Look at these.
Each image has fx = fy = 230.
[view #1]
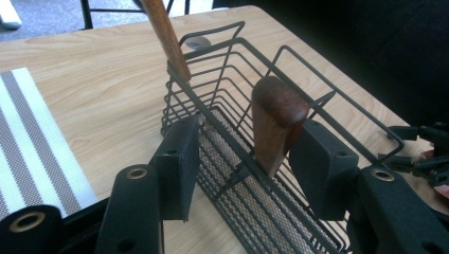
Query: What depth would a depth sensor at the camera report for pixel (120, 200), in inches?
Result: 2.3
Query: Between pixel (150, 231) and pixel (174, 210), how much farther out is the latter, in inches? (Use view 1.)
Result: 1.1
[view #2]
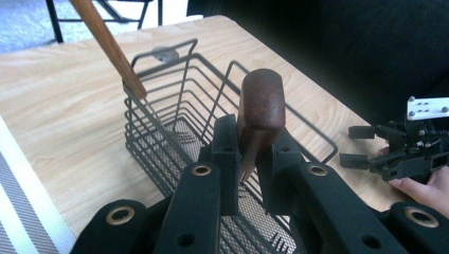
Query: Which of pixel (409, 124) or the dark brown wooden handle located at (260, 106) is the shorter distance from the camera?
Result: dark brown wooden handle located at (260, 106)
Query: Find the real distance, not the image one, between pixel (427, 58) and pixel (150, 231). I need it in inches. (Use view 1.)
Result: 51.7
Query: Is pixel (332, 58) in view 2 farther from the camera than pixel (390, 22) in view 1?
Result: yes
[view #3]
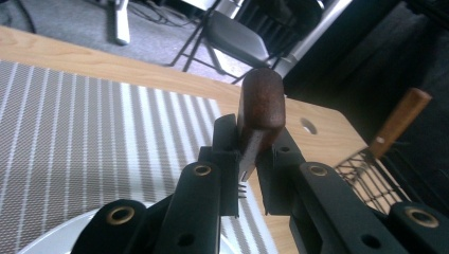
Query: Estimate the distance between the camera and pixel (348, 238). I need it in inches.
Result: 1.9
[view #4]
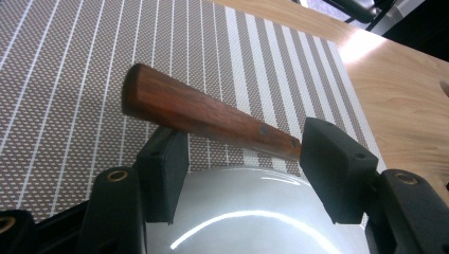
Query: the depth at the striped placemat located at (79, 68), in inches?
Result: 5.5
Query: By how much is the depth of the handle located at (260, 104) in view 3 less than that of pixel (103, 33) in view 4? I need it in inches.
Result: 3.4
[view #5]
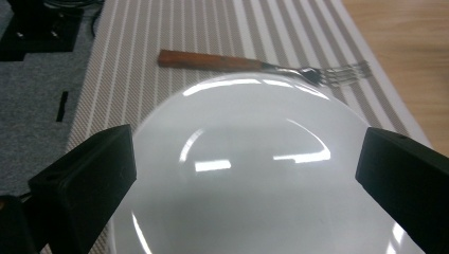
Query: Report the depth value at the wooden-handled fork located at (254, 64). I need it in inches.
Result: 9.1
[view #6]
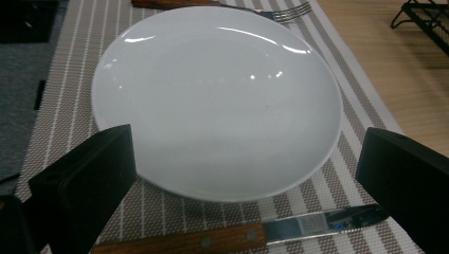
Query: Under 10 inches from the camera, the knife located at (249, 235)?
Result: yes
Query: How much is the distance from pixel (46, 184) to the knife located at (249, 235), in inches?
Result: 4.5
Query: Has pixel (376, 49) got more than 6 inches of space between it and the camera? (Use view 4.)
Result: yes
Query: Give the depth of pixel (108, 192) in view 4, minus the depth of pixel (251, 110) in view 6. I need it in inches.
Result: -5.4
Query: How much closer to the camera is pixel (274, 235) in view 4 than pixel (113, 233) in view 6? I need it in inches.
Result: 0.9
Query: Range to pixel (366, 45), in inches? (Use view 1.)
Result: 43.7
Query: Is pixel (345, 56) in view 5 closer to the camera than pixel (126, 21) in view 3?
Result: yes
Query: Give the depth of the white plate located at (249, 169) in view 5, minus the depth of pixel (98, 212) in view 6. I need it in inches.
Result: 4.2
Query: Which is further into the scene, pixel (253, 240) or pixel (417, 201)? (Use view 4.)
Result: pixel (253, 240)
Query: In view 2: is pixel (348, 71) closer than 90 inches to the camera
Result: yes
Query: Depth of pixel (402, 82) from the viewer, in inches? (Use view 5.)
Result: 9.5
